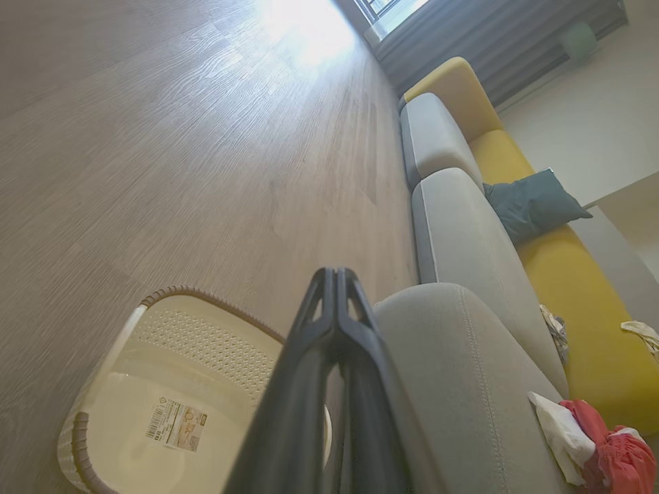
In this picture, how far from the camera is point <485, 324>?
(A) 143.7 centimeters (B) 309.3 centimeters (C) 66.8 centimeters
C
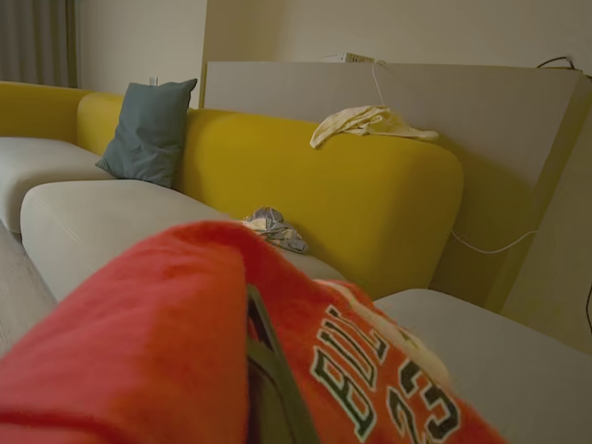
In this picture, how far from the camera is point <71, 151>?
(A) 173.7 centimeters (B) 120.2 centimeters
A
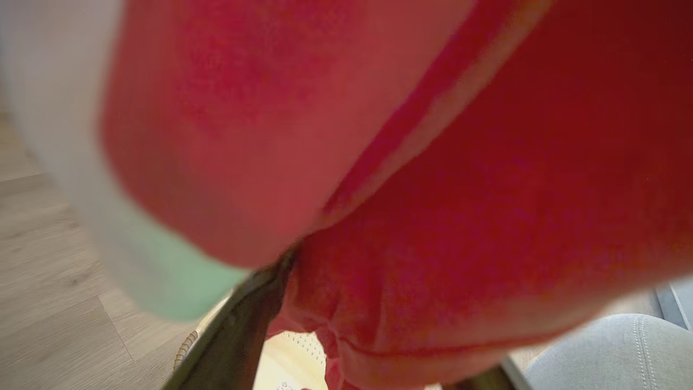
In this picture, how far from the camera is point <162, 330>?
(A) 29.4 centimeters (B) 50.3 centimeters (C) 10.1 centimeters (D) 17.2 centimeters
B
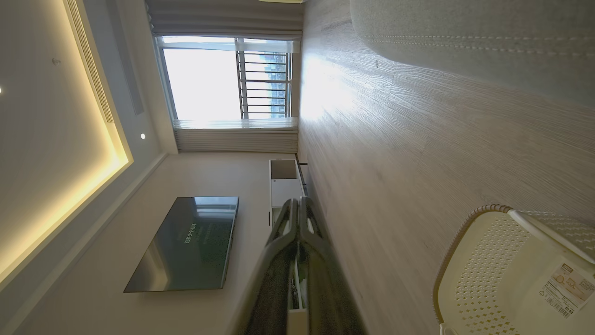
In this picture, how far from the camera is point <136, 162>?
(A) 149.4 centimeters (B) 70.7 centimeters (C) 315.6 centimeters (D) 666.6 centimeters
C
